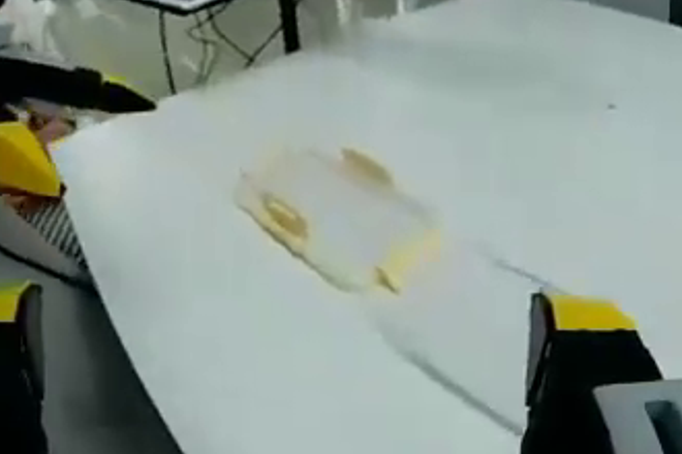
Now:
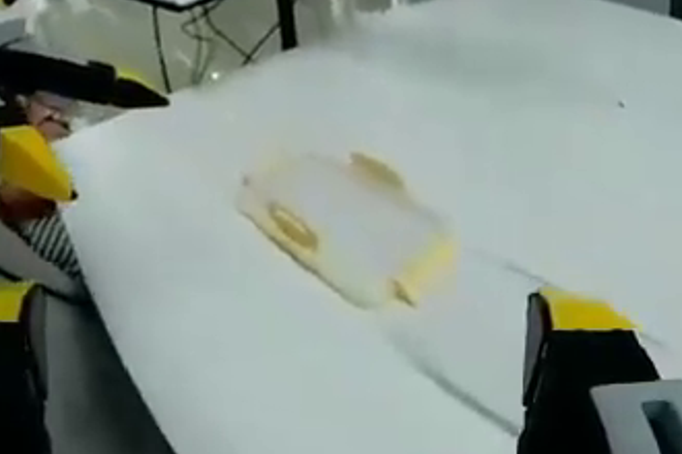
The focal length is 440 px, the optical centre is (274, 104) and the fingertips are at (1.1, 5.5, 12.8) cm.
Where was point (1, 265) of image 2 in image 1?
[12, 249]
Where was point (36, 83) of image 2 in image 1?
[22, 90]
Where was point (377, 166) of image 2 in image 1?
[366, 161]
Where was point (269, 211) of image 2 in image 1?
[264, 203]
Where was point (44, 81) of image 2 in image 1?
[30, 87]
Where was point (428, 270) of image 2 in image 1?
[412, 258]
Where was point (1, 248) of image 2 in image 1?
[13, 233]
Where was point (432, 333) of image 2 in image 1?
[420, 322]
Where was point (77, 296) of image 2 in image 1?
[80, 280]
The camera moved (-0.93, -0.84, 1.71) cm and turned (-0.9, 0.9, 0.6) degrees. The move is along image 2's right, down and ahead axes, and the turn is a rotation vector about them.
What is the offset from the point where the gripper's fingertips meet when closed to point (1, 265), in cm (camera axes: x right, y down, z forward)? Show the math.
In image 1: (12, 249)
Lens distortion: too large to triangulate
Depth by eye: about 24.7 cm
Right of the camera: about -19.0 cm
Down from the camera: about 11.2 cm
From the fingertips = (right, down, depth) - fingertips = (-19.0, 11.2, 24.7) - (1.1, 5.5, 12.8) = (-20.1, 5.7, 11.9) cm
Would the fingertips close on that exact spot? no
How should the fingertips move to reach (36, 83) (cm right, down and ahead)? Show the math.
In image 1: (22, 90)
Lens distortion: too large to triangulate
Depth by eye: about 28.4 cm
Right of the camera: about -17.2 cm
Down from the camera: about -1.5 cm
From the fingertips = (right, down, depth) - fingertips = (-17.2, -1.5, 28.4) - (1.1, 5.5, 12.8) = (-18.3, -7.0, 15.6) cm
Would the fingertips close on that exact spot? no
